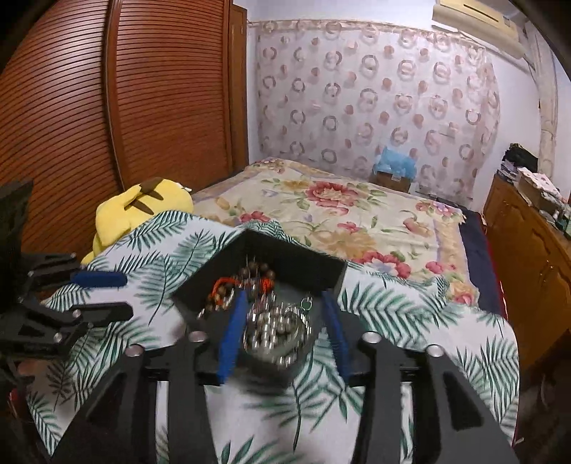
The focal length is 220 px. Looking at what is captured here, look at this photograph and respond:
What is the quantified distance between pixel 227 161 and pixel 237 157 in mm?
187

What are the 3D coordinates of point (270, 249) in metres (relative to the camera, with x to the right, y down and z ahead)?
(-0.016, 0.010, 0.256)

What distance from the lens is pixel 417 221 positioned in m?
0.924

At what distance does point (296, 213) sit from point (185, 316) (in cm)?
79.6

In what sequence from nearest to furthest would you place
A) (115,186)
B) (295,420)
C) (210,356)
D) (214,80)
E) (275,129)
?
(210,356)
(295,420)
(115,186)
(214,80)
(275,129)

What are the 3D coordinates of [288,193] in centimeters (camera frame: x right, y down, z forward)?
(1.9, -24.3, 111.2)

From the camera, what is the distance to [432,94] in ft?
3.914

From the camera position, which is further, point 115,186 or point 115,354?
point 115,186

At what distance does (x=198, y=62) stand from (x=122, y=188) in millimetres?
732

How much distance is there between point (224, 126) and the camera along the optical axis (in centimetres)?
115.1

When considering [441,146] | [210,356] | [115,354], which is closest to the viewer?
[210,356]

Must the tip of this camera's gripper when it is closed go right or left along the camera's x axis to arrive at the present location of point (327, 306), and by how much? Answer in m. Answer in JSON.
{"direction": "right", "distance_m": 0.020}

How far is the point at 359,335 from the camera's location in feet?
0.259

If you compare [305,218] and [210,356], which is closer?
[210,356]

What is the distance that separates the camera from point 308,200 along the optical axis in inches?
41.52

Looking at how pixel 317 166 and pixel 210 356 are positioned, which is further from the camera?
pixel 317 166

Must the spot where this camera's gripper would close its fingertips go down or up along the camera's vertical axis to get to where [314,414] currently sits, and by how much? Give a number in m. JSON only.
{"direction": "down", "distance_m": 0.113}

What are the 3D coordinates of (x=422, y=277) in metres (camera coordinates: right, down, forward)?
(0.465, 0.123, 0.631)

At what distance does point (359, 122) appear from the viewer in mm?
1654

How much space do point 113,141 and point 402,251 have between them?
1192 millimetres

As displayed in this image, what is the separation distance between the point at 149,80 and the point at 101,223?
2.115 feet

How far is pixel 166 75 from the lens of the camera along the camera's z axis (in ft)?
2.187

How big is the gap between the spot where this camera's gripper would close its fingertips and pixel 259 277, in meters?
0.142

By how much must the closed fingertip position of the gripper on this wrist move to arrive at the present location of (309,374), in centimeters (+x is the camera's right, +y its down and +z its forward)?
(2.2, 8.7, 4.7)

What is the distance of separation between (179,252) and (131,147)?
0.712 m

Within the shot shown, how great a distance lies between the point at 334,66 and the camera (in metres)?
1.433

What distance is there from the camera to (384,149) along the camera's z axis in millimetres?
1694
